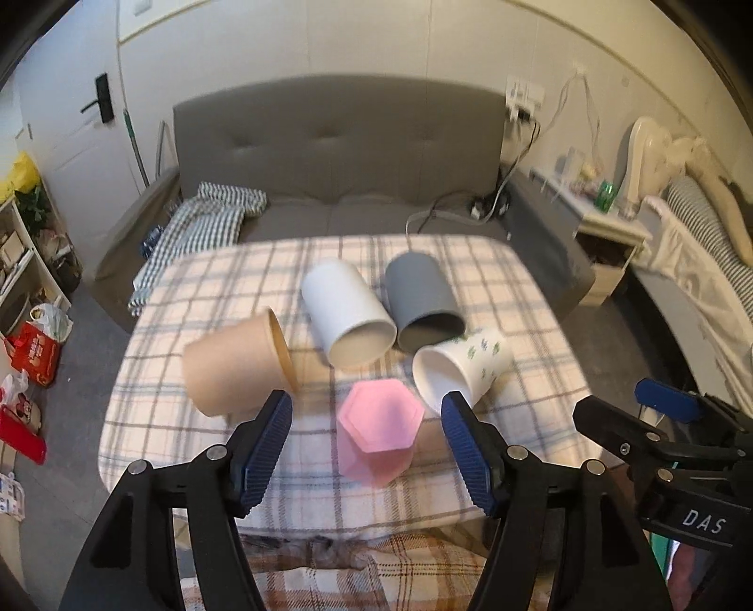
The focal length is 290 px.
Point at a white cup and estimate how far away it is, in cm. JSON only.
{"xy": [346, 315], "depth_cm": 25.6}
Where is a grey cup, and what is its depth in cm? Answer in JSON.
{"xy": [421, 299], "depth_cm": 27.3}
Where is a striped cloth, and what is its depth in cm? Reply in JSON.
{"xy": [203, 231], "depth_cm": 72.3}
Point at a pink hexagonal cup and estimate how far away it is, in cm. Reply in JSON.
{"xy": [377, 433], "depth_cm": 16.0}
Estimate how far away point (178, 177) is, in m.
0.84
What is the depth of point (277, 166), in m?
0.84
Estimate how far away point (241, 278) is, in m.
0.38
